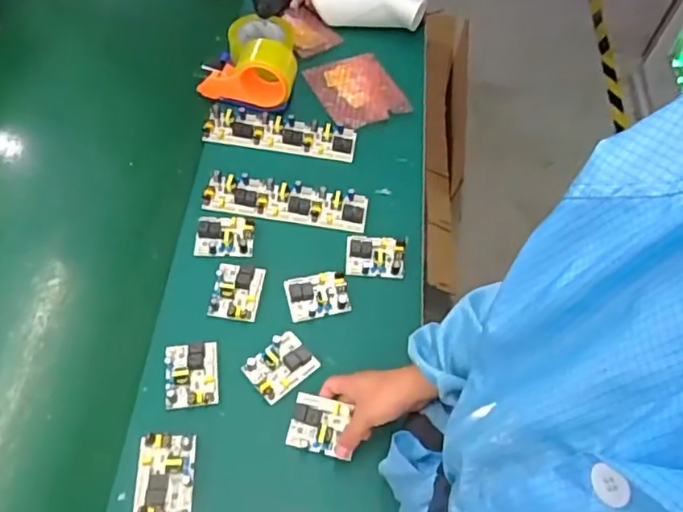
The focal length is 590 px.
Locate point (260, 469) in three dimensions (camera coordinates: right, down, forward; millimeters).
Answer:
(-94, 249, 690)

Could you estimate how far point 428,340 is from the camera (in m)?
0.638

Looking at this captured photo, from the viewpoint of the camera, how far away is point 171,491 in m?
0.665

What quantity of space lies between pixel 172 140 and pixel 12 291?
1.062 ft

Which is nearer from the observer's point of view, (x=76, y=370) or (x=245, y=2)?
(x=76, y=370)

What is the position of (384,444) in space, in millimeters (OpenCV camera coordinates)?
(50, 220, 689)

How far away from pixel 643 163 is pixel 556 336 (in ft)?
0.369

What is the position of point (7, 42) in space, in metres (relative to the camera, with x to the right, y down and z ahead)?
(-0.622, -0.399, 1.104)

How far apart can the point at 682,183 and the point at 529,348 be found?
13.6 cm

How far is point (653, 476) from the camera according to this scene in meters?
0.235

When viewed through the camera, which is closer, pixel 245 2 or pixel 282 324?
pixel 282 324

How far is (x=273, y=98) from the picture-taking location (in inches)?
38.07

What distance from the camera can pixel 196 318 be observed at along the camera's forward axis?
780 millimetres

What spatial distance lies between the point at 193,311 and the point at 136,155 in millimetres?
310

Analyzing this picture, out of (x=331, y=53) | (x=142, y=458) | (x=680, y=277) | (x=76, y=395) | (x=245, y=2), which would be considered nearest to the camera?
(x=680, y=277)

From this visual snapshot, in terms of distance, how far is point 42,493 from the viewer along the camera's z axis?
2.300 feet

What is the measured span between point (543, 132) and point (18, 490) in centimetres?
205.5

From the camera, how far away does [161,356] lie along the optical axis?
2.470 feet

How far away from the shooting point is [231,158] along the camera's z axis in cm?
91.7

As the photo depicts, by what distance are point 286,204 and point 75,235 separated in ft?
1.008

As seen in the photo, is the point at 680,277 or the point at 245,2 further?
the point at 245,2

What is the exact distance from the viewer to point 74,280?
815 mm

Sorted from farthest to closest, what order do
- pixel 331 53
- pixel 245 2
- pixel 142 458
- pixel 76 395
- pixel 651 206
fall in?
pixel 245 2 > pixel 331 53 > pixel 76 395 > pixel 142 458 > pixel 651 206
